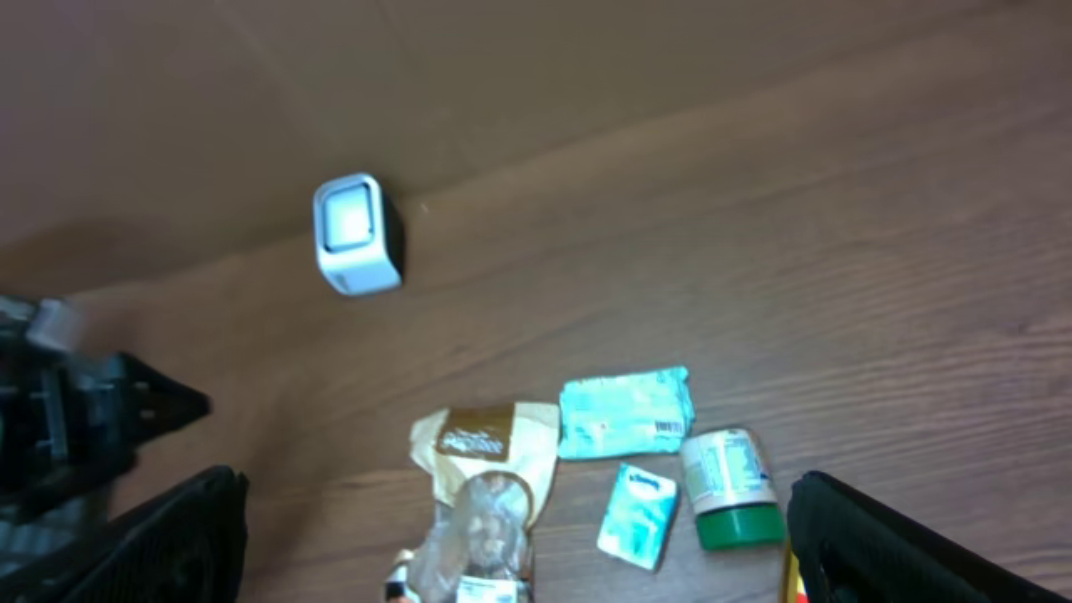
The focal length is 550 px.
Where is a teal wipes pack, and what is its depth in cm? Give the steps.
Pixel: (627, 411)
Edges: (562, 418), (692, 408)
Size in the image = sqrt((692 - 562)^2 + (418 - 408)^2) = 130 px
True size: about 12.0 cm
Depth = focal length * true size / size in the image = 550 * 12.0 / 130 = 50.8 cm
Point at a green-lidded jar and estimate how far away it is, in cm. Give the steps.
Pixel: (727, 476)
Edges: (691, 500), (769, 480)
Size in the image = sqrt((769 - 691)^2 + (500 - 480)^2) = 81 px
True size: about 6.0 cm
Depth = focal length * true size / size in the image = 550 * 6.0 / 81 = 40.7 cm
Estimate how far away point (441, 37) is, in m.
0.570
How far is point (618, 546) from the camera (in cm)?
44.9
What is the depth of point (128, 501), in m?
0.656
